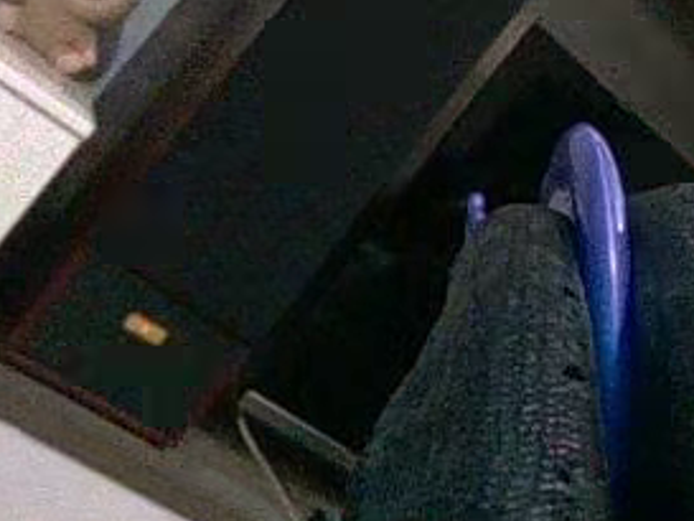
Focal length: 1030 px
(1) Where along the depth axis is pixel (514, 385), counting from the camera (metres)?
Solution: 0.065
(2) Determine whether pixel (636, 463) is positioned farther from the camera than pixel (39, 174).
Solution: no
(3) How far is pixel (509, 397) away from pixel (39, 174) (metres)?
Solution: 1.098
